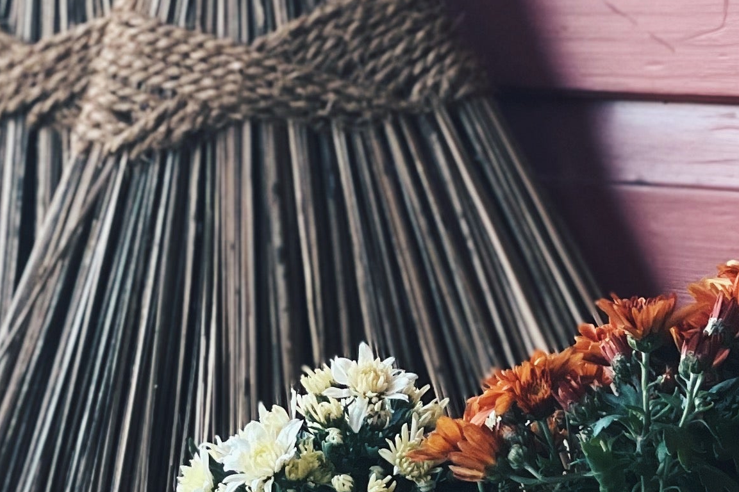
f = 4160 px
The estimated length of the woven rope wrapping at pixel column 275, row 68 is 0.5 ft.
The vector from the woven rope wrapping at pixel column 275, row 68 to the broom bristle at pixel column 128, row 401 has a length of 0.4 ft.
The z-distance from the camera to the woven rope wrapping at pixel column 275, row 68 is 5.1 ft.
